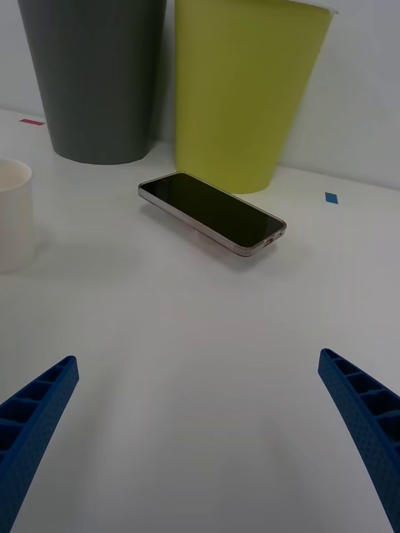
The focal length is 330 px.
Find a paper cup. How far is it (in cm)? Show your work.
Pixel: (17, 243)
Opposite edges: (17, 161), (17, 268)
Size in pixels = 268 − 161 = 107 px
Physical size ≈ 9.6 cm
Distance from the camera = focal length × physical size / size in pixels = 330 × 9.6 / 107 = 29.6 cm
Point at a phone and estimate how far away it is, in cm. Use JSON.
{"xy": [242, 228], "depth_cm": 33.1}
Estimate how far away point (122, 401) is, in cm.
21.3
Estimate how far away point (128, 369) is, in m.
0.232
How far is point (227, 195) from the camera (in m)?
0.386
